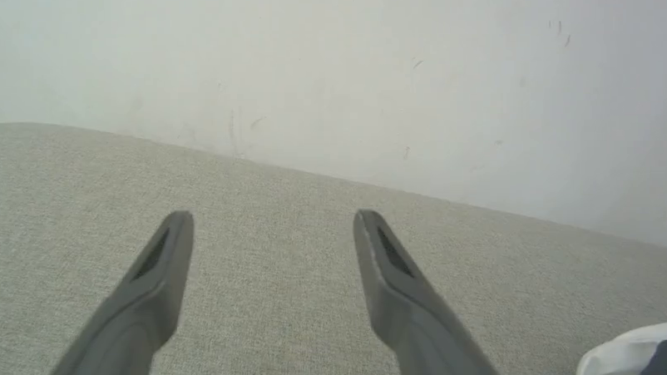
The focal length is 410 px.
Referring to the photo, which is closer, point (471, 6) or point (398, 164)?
point (471, 6)

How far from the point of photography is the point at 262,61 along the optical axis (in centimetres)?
55.2

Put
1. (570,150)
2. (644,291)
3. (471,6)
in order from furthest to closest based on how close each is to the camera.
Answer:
(570,150) > (471,6) > (644,291)

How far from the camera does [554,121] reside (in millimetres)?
612

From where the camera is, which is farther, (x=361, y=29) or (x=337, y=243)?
(x=361, y=29)

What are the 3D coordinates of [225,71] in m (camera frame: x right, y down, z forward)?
(-0.152, -0.163, 0.556)

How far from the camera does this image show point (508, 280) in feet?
1.165

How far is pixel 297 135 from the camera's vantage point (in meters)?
0.612

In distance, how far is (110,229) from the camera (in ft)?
0.954

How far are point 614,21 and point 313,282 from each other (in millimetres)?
529

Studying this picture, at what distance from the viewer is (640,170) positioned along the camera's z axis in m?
0.658

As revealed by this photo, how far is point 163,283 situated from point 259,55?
1.691ft

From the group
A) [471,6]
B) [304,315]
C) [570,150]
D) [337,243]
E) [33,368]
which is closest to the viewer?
[33,368]

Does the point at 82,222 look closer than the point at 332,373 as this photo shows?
No

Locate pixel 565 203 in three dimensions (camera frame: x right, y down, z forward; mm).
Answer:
(361, 24, 684)

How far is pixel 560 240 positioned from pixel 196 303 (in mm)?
380

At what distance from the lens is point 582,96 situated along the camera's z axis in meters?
0.594

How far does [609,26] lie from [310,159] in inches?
17.00

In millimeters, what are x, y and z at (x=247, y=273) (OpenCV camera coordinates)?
(-60, 60, 284)

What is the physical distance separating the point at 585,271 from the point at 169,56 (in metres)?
0.546

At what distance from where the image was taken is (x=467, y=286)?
0.333m

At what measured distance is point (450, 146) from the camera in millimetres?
628

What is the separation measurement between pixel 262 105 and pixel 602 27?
459 mm
